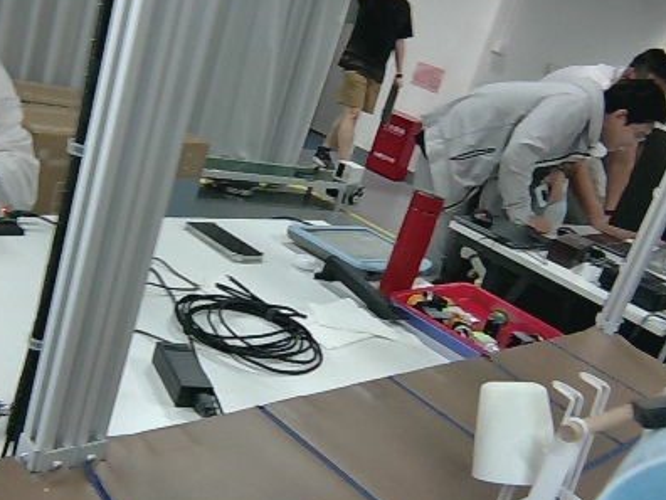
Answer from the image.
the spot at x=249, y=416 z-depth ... 75 cm
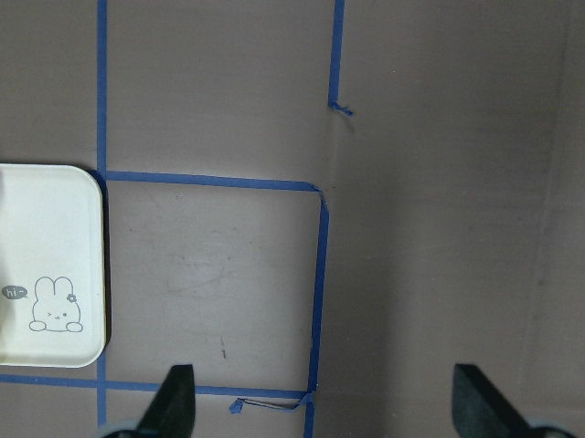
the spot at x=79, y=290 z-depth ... 47 cm
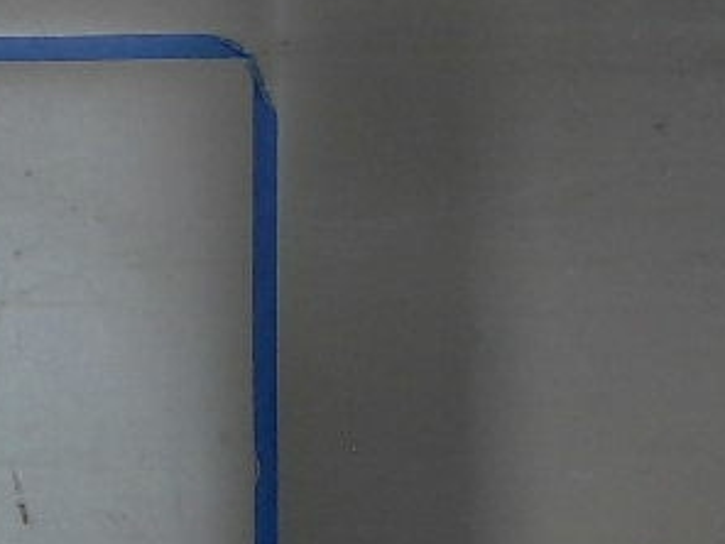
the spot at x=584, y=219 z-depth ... 48 cm
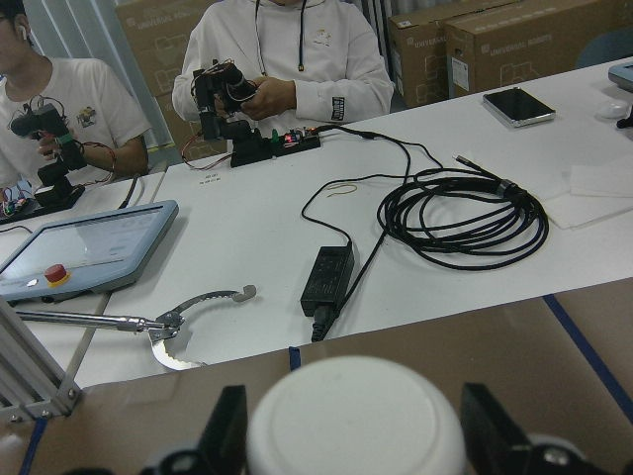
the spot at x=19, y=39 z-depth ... 112 cm
